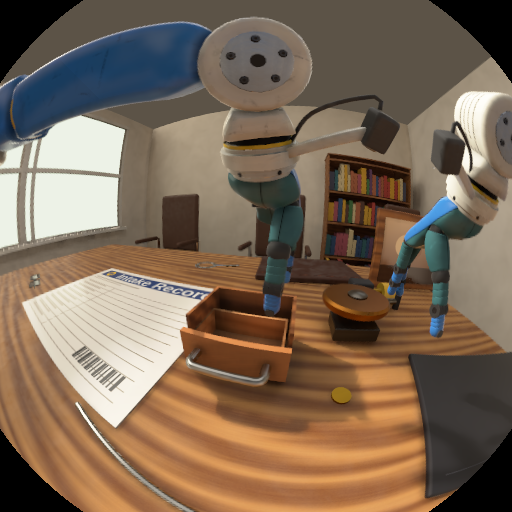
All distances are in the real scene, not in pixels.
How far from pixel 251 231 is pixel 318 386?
2.822 m

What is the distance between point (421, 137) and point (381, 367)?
3.444 m

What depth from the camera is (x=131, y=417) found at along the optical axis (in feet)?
0.510

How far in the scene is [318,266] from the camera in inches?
36.49

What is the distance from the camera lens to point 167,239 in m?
2.279

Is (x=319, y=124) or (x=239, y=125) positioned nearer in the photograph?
(x=239, y=125)

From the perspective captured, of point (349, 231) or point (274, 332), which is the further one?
point (349, 231)

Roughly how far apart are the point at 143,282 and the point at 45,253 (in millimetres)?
2486

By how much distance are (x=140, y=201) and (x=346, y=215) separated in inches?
147.32

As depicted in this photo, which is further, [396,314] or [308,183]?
[308,183]

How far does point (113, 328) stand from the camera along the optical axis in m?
0.350

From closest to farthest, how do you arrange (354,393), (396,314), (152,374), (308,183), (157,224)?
(354,393) → (152,374) → (396,314) → (308,183) → (157,224)

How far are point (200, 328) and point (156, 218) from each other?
371.8 cm

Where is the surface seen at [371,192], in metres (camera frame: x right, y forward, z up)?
(1.577, 2.101, 0.867)

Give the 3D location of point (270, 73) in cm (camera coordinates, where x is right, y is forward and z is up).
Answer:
(0.8, 6.9, 10.3)

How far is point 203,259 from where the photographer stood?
3.593ft

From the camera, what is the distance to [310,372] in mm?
293

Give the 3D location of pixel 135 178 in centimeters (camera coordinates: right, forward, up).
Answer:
(-238.4, 292.4, 153.3)

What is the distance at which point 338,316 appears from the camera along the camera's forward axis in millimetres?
424

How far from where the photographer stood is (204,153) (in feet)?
9.473

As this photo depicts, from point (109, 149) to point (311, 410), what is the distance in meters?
3.834

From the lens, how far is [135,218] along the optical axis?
10.275ft

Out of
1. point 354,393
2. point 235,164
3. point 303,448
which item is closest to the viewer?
point 235,164
